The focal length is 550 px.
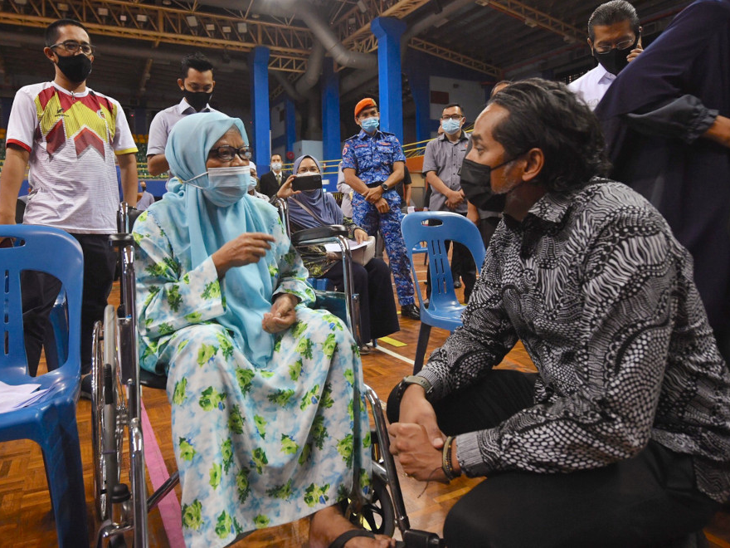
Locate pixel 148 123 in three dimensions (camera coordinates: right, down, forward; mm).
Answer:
(-6596, -4599, 16854)

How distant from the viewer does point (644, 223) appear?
859 millimetres

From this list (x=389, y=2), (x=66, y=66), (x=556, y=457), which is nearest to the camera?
(x=556, y=457)

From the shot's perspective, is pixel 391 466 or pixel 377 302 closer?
pixel 391 466

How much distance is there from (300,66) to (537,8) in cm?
594

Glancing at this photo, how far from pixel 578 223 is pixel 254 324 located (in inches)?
33.1

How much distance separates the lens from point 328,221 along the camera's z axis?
3215mm

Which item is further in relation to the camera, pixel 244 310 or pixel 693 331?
pixel 244 310

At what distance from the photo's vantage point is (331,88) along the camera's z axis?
1338 cm

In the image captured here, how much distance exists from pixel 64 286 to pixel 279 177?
304cm

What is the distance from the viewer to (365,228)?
3.71 metres

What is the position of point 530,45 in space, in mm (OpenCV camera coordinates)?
(3902, -5386, 12783)

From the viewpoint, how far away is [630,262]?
2.76 ft

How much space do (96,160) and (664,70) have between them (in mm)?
1952

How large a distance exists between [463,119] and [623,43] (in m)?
2.20

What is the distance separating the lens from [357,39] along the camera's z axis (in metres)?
11.6

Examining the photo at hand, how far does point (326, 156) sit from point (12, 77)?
347 inches

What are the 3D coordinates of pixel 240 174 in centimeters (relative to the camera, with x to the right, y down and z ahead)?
(-33, -26, 145)

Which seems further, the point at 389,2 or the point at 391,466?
the point at 389,2

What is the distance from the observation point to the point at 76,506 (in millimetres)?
1169

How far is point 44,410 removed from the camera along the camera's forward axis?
3.77 ft

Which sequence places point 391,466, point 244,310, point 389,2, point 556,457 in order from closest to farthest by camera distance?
point 556,457 → point 391,466 → point 244,310 → point 389,2

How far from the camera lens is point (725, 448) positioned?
873mm
